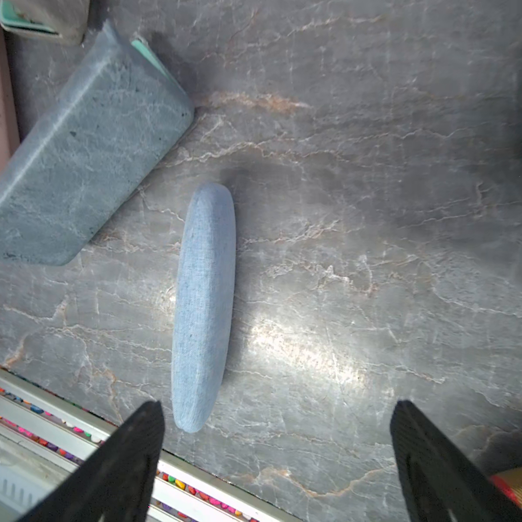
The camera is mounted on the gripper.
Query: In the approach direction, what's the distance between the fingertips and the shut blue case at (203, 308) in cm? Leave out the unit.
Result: 8
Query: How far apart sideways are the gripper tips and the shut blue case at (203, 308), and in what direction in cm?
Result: 4 left
